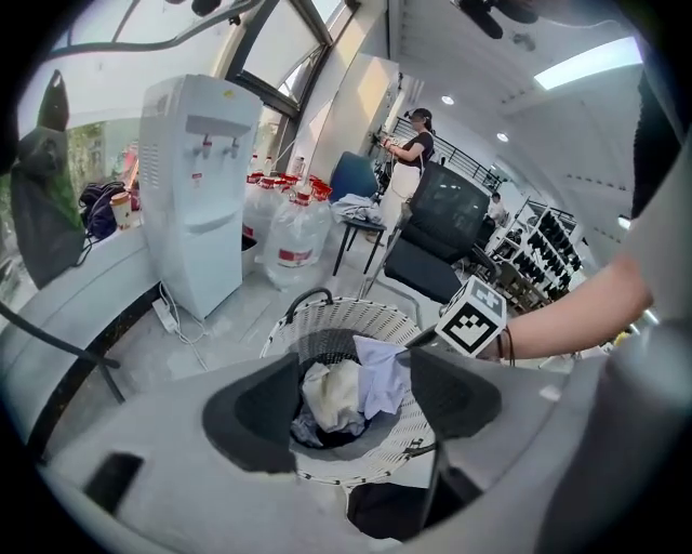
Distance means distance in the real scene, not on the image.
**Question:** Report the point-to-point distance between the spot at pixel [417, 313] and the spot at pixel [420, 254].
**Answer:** 52.3 cm

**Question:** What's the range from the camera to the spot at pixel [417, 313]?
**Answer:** 120.1 cm

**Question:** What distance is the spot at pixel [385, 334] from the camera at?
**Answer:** 52.2 cm

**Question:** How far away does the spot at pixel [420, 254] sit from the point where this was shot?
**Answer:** 91.3 cm

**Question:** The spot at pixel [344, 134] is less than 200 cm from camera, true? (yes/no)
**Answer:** yes

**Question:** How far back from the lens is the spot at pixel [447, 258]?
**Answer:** 98.9 cm

